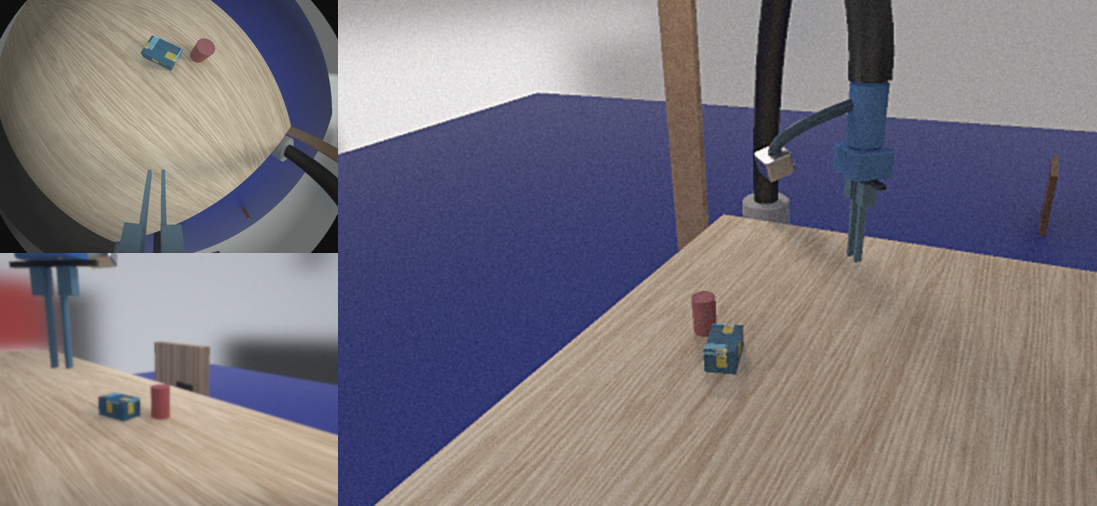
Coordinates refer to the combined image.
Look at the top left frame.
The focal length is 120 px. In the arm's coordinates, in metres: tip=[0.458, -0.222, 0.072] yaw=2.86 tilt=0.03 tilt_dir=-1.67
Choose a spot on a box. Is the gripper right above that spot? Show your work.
Box: at (161, 52)
Spot straight below the gripper: (159, 139)
Gap right in the image ≈ 0.005 m
Gap up in the image ≈ 0.166 m
Image right, in the arm's axes = (cos(yaw), sin(yaw)) = (cos(2.86), sin(2.86)) = (-0.961, 0.278)
Image up, in the arm's axes = (-sin(yaw), cos(yaw)) = (-0.278, -0.961)
Move = gap right × image right + gap up × image up = 0.005 × (-0.961, 0.278) + 0.166 × (-0.278, -0.961) = (-0.051, -0.158) m
Target = tip + move = (0.458, -0.222) + (-0.051, -0.158) = (0.407, -0.380) m
Distance to move = √((-0.051)² + (-0.158)²) = 0.166 m
Lined up (within 0.02 m)? 0.166 ≥ 0.02, so no
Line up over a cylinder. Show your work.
Cylinder: at (202, 50)
Spot straight below the gripper: (159, 139)
Gap right in the image ≈ 0.068 m
Gap up in the image ≈ 0.168 m
Image right, in the arm's axes = (cos(yaw), sin(yaw)) = (cos(2.86), sin(2.86)) = (-0.961, 0.278)
Image up, in the arm's axes = (-sin(yaw), cos(yaw)) = (-0.278, -0.961)
Move = gap right × image right + gap up × image up = 0.068 × (-0.961, 0.278) + 0.168 × (-0.278, -0.961) = (-0.112, -0.143) m
Target = tip + move = (0.458, -0.222) + (-0.112, -0.143) = (0.346, -0.365) m
Distance to move = √((-0.112)² + (-0.143)²) = 0.182 m
Lined up already (within 0.02 m)? 0.182 ≥ 0.02, so no
